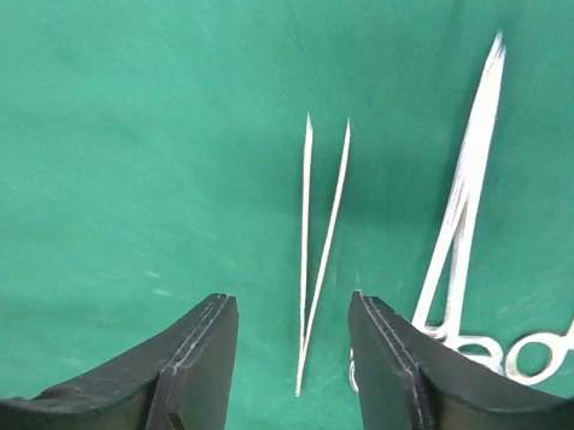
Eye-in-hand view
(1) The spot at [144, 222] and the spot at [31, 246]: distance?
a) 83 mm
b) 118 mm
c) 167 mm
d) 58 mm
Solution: d
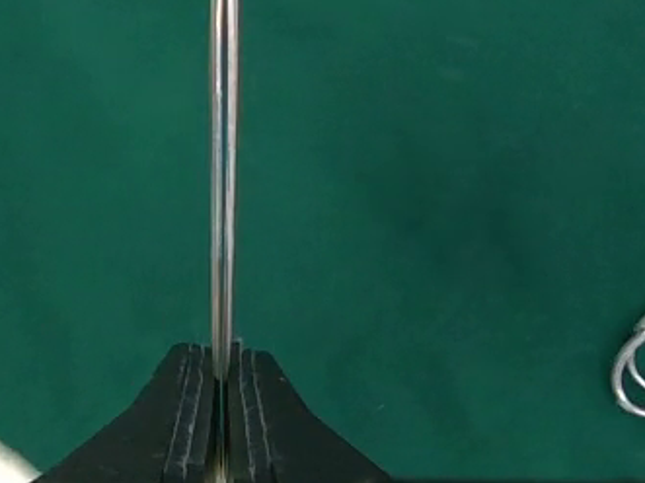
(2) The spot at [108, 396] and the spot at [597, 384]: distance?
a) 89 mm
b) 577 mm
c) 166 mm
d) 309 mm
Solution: c
